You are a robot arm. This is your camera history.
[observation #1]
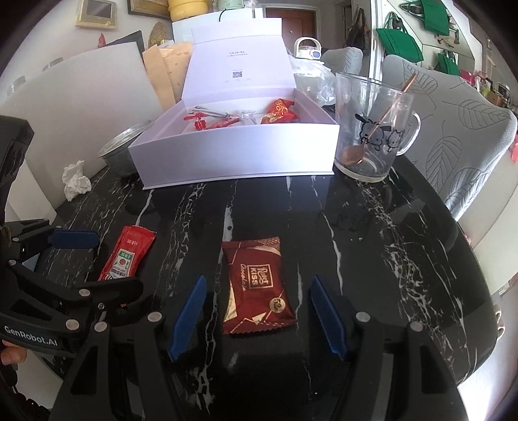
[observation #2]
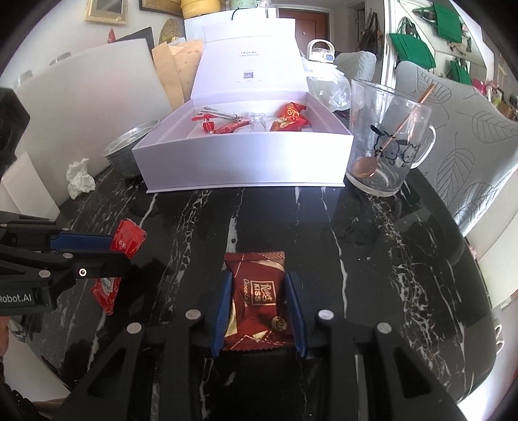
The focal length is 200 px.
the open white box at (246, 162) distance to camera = 18.1 cm
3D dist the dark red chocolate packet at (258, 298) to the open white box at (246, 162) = 12.3 cm
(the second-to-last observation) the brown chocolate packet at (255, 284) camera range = 12.0 cm
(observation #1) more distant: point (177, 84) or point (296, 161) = point (177, 84)
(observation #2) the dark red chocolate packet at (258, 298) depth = 11.1 cm
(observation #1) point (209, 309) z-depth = 11.8 cm
